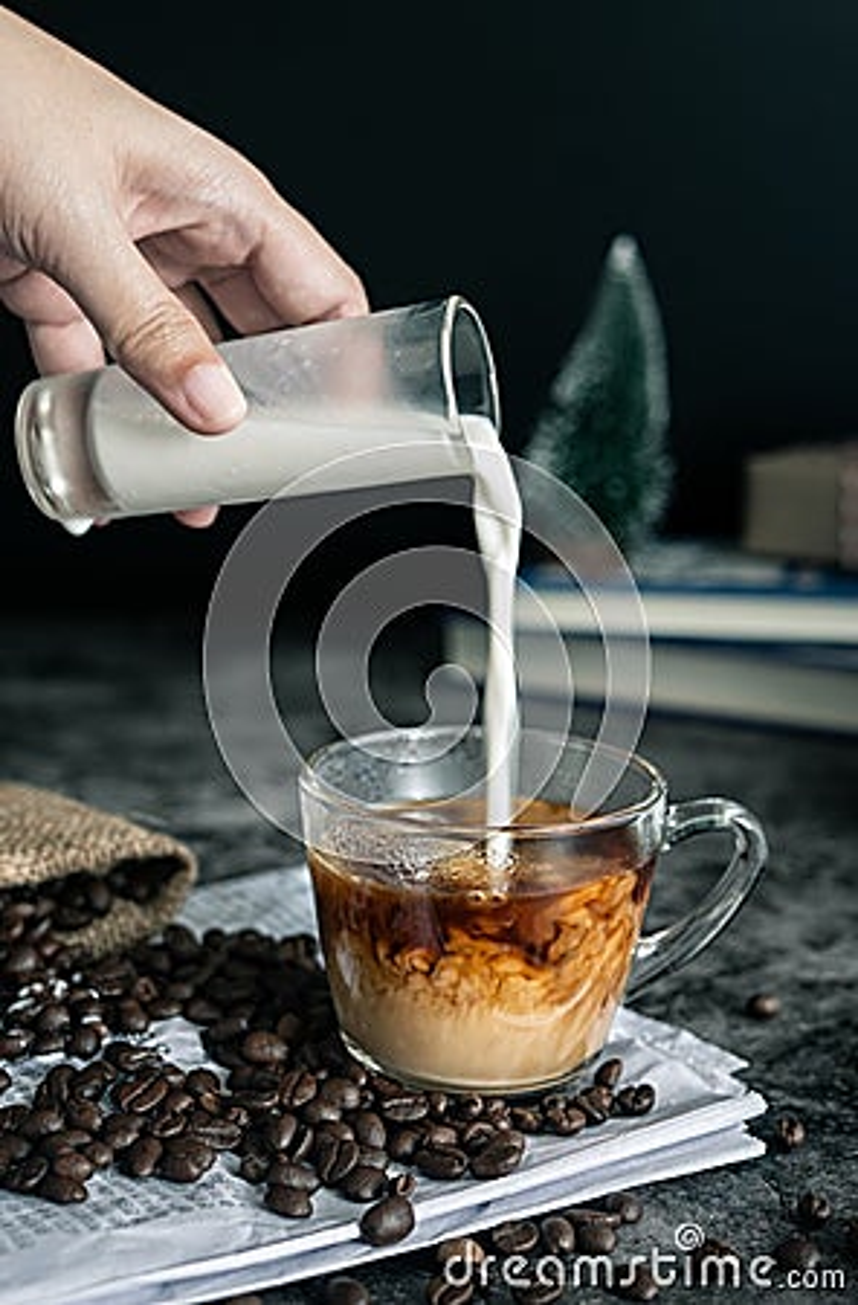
Need to know the nearer one: the green miniature tree at x=613, y=404 or the glass coffee cup at x=491, y=914.
a) the green miniature tree
b) the glass coffee cup

b)

Let me know how far beyond the glass milk bottle at x=282, y=424 the spot at pixel x=326, y=39 sits along the viewing direction.
a) 19 centimetres
b) 12 centimetres
c) 31 centimetres
d) 51 centimetres

d)

Depth reading at the spot at pixel x=88, y=883?
a) 94 centimetres
b) 452 centimetres
c) 206 centimetres

a)

Give me the depth of the spot at pixel x=384, y=24.
a) 137 centimetres
b) 289 centimetres
c) 199 centimetres
d) 421 centimetres

a)

Guess how far the spot at pixel x=642, y=137 is from the lens.
a) 560 centimetres
b) 68 centimetres
c) 137 centimetres
d) 277 centimetres

c)

